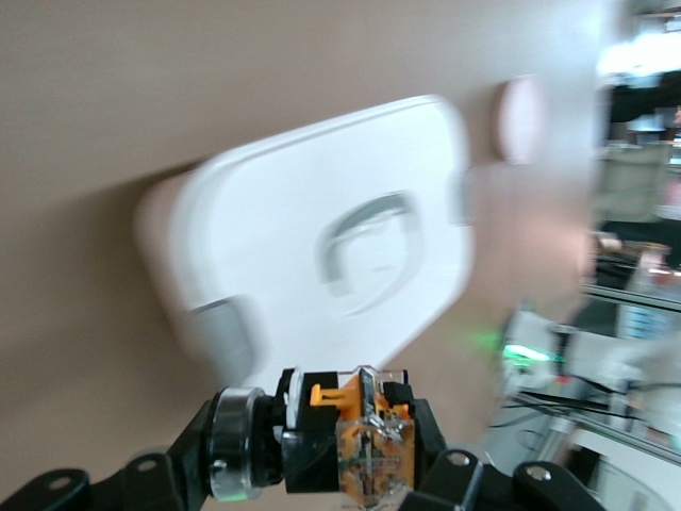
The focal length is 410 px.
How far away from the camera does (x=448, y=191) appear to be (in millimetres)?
463

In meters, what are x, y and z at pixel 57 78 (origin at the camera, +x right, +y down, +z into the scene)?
(-0.219, -0.139, 0.313)

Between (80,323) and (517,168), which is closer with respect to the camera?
(80,323)

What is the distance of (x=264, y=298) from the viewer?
0.298 meters

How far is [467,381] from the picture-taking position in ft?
3.241

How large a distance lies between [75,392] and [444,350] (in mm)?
690

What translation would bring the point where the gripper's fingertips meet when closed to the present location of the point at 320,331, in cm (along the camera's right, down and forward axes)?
(-0.9, -0.3, 18.0)

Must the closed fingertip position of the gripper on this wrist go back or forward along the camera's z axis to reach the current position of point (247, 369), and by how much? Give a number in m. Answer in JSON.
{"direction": "forward", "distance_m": 0.129}

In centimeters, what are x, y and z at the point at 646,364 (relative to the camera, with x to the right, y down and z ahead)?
(68.8, 23.8, 93.0)

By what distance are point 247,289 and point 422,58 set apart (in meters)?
0.511

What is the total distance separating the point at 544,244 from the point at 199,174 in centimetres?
116.4

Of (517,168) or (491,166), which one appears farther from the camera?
(517,168)

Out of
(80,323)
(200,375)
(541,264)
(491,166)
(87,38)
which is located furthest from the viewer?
(541,264)

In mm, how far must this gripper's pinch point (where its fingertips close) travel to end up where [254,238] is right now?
153

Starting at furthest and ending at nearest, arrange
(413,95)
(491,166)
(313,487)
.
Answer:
(491,166) → (413,95) → (313,487)

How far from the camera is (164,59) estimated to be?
0.363m

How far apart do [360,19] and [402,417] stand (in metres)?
0.531

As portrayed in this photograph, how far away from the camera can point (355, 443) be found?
0.399 ft

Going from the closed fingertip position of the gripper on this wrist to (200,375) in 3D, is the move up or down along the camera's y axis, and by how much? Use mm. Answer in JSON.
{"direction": "down", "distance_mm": 61}

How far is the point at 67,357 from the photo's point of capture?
34.8 cm

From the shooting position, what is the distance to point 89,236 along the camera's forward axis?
34.5cm

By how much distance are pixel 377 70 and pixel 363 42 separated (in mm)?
42

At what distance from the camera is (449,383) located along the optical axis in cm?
91.8

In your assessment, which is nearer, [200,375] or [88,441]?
[88,441]

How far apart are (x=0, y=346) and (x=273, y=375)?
0.212 metres

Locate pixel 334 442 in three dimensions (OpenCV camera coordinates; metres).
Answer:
(-0.003, 0.054, 0.122)

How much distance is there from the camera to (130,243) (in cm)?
36.9
